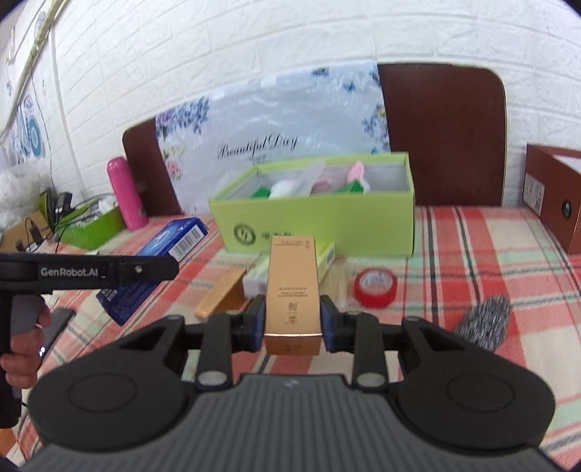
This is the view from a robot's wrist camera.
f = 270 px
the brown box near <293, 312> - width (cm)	2.6
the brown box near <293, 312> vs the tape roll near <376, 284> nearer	brown box
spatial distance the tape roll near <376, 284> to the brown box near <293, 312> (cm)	17.1
